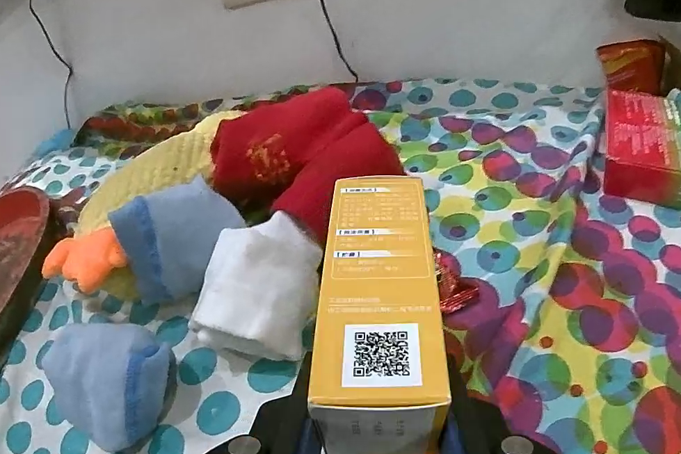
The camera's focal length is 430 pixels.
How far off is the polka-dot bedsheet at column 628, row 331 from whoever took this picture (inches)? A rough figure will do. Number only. 7
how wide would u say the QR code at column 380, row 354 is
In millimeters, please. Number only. 17
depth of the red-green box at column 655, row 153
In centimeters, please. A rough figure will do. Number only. 23
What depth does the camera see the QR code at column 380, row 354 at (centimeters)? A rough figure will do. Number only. 9
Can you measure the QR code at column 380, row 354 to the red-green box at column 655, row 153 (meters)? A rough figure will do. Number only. 0.24
